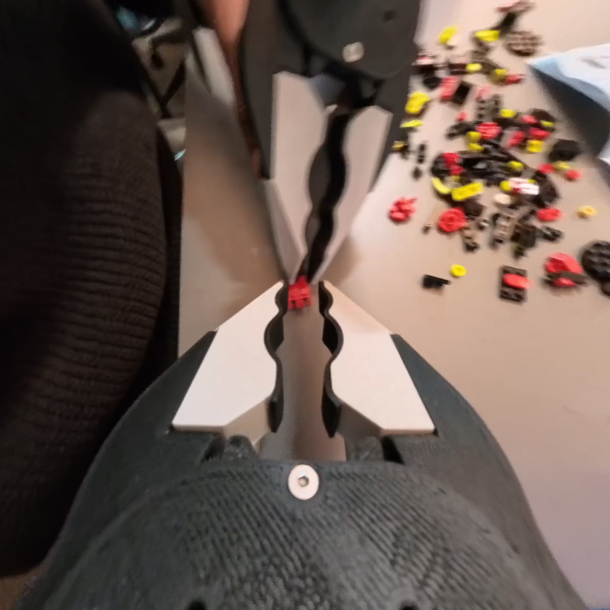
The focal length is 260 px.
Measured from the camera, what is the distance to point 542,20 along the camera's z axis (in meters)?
0.26

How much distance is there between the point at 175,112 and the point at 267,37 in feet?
4.39

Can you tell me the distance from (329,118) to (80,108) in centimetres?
13.7

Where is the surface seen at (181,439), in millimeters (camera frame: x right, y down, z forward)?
(-29, 32, 61)

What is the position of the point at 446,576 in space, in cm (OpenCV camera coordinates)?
(2.2, 4.2, 3.9)

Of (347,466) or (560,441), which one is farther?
(560,441)

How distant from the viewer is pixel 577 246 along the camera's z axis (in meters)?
0.19

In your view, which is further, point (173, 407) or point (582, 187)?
point (582, 187)

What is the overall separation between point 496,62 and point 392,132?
0.21 m

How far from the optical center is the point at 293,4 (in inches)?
3.77

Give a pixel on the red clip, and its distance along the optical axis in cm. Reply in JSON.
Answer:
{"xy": [299, 294], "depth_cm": 17.0}

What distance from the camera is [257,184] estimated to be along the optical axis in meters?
0.21

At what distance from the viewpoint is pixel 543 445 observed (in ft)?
0.50

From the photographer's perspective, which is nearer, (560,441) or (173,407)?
(173,407)

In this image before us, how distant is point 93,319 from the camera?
0.13 metres

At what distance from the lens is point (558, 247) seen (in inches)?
7.48

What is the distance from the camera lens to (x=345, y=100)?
14.0 centimetres

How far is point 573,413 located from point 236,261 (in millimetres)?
241
